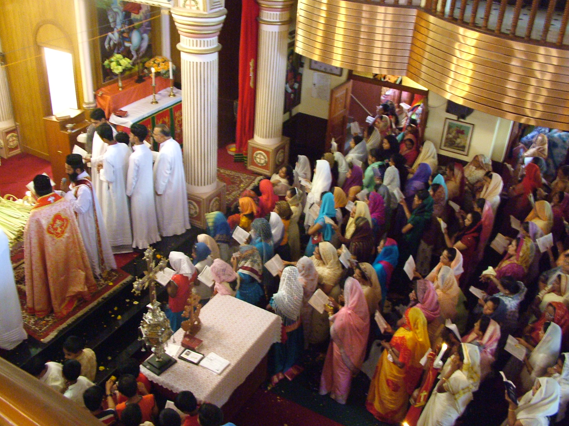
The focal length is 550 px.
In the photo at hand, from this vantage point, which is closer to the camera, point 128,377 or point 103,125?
point 128,377

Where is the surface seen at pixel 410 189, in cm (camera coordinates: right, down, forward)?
(184, -34, 806)

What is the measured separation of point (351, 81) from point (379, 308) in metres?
5.62

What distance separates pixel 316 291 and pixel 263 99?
16.6 ft

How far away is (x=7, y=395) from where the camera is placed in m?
0.69

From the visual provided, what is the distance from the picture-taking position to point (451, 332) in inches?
192

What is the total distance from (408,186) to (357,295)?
10.6 ft

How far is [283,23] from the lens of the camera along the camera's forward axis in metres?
9.05

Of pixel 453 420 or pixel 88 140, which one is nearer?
pixel 453 420

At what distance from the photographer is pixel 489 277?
6.07m

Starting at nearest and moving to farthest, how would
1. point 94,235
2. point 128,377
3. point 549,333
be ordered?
point 128,377 < point 549,333 < point 94,235

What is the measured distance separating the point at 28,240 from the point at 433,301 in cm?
414

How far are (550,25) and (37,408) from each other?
475 cm

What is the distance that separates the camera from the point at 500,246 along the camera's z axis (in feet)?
22.2

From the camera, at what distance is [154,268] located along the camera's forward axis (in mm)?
4600

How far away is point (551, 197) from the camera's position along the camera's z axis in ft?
25.5

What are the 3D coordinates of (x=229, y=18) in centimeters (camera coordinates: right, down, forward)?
(-105, -373, 1050)

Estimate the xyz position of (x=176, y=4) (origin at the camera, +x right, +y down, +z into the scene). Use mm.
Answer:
(-1376, -2661, 7000)

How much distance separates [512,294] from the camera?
5562 mm

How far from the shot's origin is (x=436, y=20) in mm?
4561

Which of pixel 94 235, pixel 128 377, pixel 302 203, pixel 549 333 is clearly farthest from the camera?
pixel 302 203

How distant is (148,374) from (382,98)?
1008 centimetres

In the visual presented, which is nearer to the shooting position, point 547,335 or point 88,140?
point 547,335
